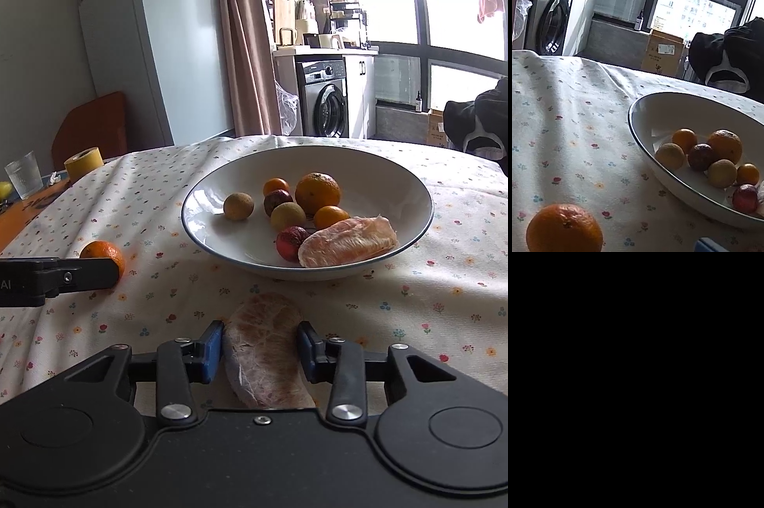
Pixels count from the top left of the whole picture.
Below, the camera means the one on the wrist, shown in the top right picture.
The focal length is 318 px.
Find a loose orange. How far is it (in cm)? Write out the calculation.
Position in the image: (564, 237)
Opposite edges: (525, 239), (603, 239)
Size in the image = 603 - 525 = 78 px
Physical size ≈ 4.4 cm
Depth = focal length · physical size / size in the image = 318 · 4.4 / 78 = 17.9 cm
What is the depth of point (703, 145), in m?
0.284
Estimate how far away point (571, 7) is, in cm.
200.5
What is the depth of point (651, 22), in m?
2.633
